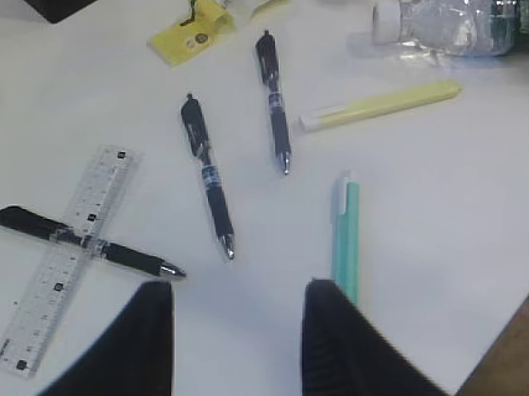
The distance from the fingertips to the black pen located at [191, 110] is 35.1 centimeters.
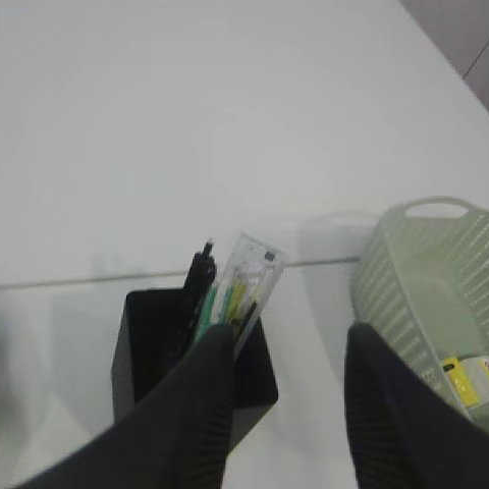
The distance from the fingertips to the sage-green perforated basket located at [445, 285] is 41.6 centimeters.
